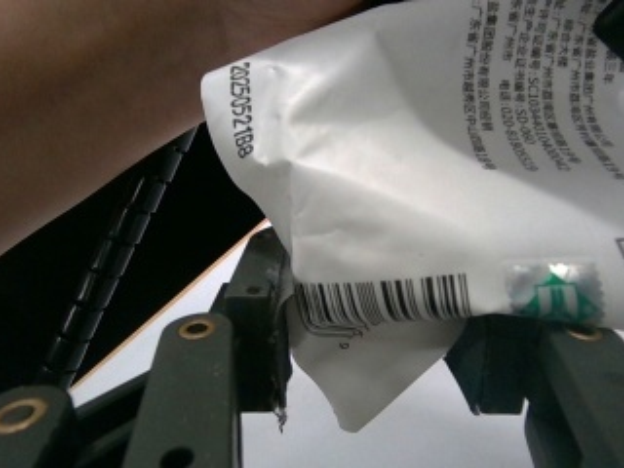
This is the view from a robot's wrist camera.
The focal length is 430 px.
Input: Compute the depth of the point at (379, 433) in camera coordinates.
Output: Depth: 0.215 m.
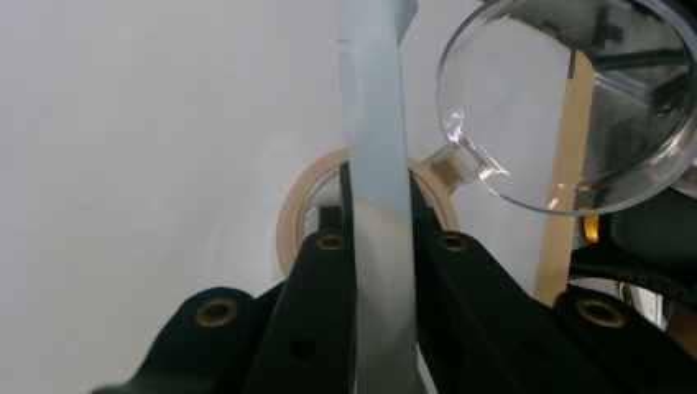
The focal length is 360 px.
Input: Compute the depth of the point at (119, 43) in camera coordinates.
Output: Depth: 0.234 m.
